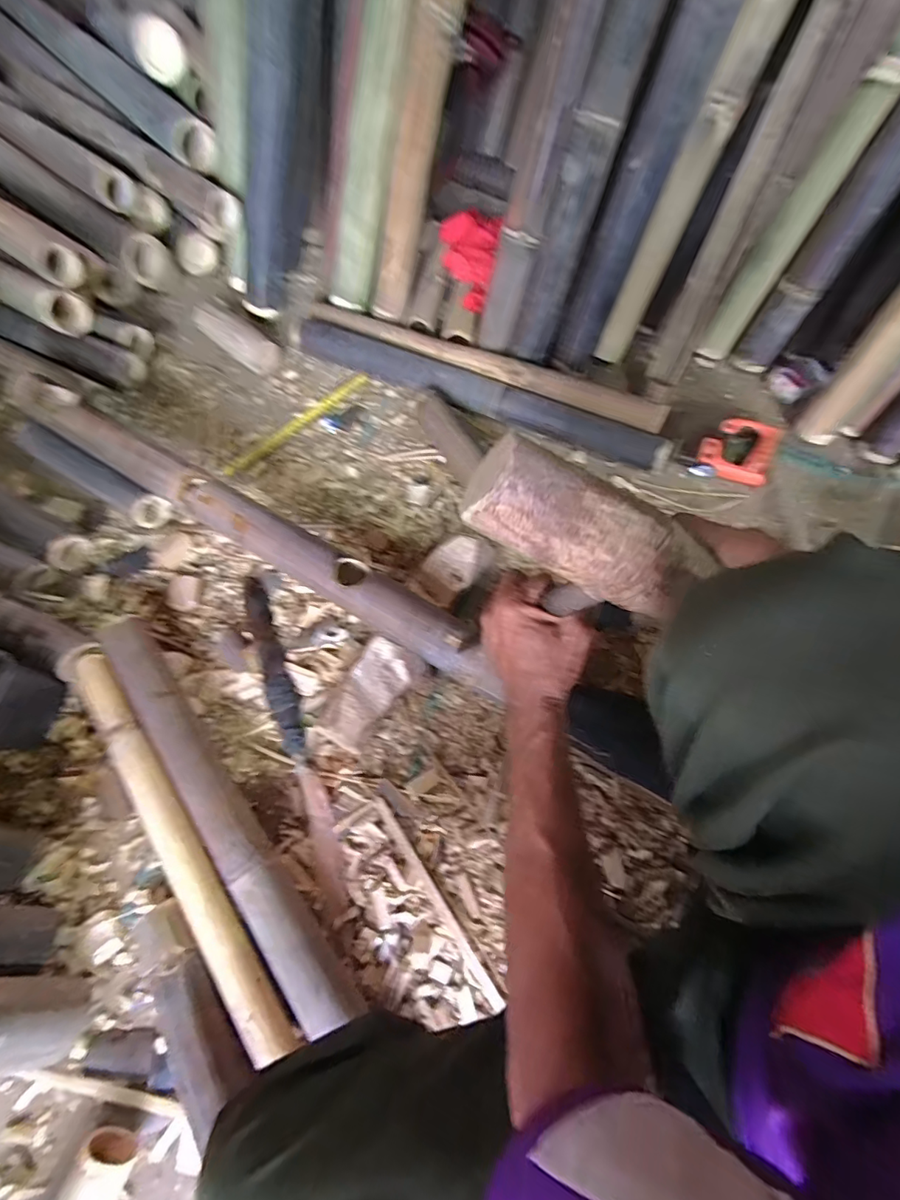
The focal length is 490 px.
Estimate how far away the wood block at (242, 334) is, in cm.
86.6
